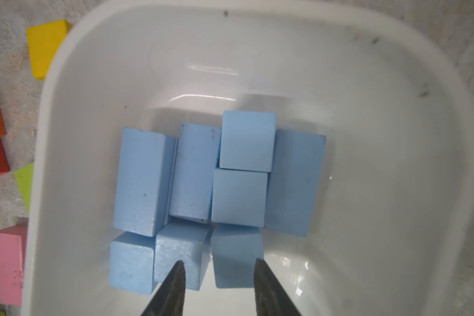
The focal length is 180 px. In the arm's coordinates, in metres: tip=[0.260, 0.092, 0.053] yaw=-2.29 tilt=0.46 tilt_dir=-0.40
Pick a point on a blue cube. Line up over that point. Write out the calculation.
Blue cube: at (237, 253)
Where the gripper would land: (223, 257)
Gap right in the image ≈ 0.009 m
Gap up in the image ≈ 0.002 m
Image right, in the arm's axes = (cos(yaw), sin(yaw)) = (cos(-2.29), sin(-2.29)) = (-0.659, -0.752)
Image up, in the arm's axes = (-sin(yaw), cos(yaw)) = (0.752, -0.659)
Move = gap right * image right + gap up * image up = 0.009 * (-0.659, -0.752) + 0.002 * (0.752, -0.659) = (-0.004, -0.008) m
Target = tip + move = (0.260, 0.092) + (-0.004, -0.008) = (0.256, 0.084) m
Length of the move = sqrt((-0.004)^2 + (-0.008)^2) = 0.009 m
Lined up before moving (within 0.02 m)? 0.009 < 0.02, so yes
